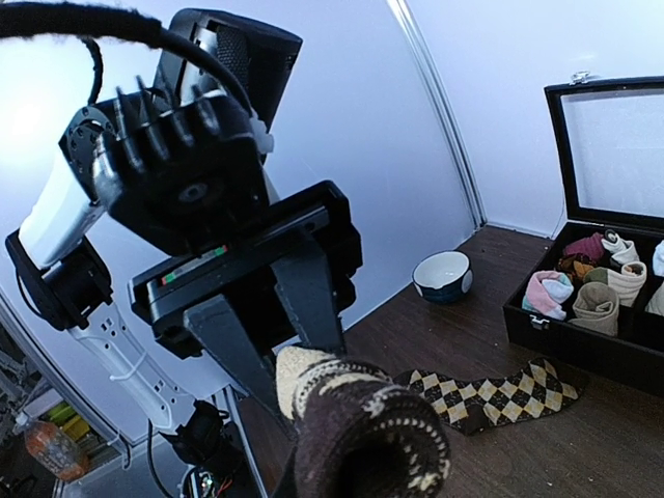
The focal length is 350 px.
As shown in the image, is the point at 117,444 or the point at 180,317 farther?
the point at 117,444

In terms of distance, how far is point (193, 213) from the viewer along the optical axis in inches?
3.50

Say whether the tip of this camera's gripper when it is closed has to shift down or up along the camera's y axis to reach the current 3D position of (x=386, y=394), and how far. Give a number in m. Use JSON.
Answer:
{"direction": "up", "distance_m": 0.030}

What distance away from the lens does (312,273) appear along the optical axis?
124mm

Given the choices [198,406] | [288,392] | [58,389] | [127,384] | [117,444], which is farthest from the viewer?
[117,444]

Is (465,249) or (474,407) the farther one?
(465,249)

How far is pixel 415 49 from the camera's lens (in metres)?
0.702

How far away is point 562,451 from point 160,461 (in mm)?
678

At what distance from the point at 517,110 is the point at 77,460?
4.026ft

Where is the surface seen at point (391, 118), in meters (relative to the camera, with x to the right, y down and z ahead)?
(0.118, -0.274, 0.720)

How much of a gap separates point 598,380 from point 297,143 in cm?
63.1

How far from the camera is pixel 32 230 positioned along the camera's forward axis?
0.827 feet

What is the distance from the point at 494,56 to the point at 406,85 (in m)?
0.217

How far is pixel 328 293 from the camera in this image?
12.3cm

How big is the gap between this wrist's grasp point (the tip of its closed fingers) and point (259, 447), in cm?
51.9

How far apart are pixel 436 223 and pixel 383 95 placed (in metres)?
0.322

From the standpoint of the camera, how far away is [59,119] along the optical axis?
0.452 metres

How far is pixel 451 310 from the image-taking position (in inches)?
24.24

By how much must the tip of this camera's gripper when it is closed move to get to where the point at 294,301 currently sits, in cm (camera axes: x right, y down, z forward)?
(-1.6, -3.6, 2.7)

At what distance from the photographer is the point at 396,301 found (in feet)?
2.351

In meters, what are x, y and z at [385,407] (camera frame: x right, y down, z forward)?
(0.008, 0.026, 0.052)

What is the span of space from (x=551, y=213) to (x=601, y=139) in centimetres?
22.7

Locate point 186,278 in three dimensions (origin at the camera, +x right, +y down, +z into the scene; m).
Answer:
(-0.056, 0.012, 0.121)

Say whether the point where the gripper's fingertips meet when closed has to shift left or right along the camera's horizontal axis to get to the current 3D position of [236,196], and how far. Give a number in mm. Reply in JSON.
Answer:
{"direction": "left", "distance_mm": 31}

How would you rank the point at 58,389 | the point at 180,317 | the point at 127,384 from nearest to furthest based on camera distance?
the point at 180,317, the point at 127,384, the point at 58,389

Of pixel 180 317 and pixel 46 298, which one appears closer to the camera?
pixel 180 317

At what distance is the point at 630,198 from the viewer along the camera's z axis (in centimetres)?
44.1
